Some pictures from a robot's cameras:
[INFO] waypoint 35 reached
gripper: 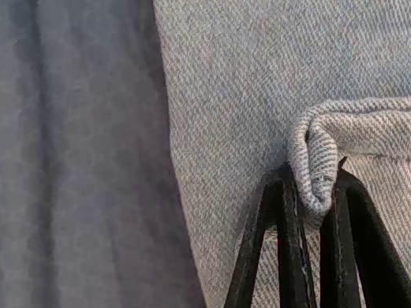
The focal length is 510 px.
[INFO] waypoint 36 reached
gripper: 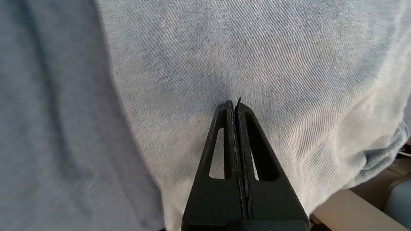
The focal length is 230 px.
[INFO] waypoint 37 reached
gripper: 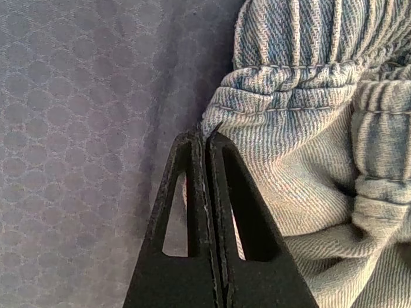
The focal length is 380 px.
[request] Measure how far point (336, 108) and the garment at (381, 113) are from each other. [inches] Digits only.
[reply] 0.7
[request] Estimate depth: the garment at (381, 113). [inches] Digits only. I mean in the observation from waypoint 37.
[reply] 5.5
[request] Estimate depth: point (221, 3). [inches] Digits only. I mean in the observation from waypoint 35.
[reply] 5.5
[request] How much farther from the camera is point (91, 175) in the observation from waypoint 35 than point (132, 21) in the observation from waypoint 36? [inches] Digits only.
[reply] 1.8
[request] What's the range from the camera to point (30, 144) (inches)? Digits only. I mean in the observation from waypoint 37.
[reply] 4.5
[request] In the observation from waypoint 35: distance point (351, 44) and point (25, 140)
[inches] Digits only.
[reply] 3.7
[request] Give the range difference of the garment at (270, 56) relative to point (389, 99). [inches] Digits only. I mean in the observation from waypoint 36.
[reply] -1.6
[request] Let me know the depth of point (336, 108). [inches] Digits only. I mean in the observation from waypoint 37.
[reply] 5.2
